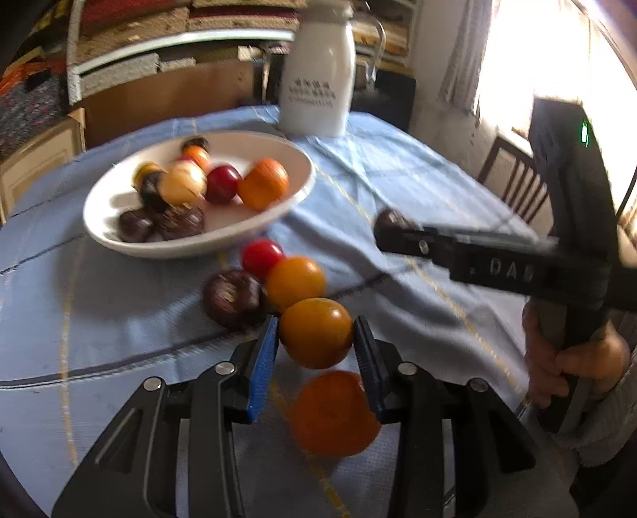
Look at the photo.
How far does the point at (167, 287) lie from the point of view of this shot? ~163 mm
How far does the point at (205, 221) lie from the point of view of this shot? ~206 mm
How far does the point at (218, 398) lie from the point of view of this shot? ~62 mm
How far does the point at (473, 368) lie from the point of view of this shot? ~144 mm
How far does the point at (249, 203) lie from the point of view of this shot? ~206 mm
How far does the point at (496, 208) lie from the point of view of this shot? ~327 mm
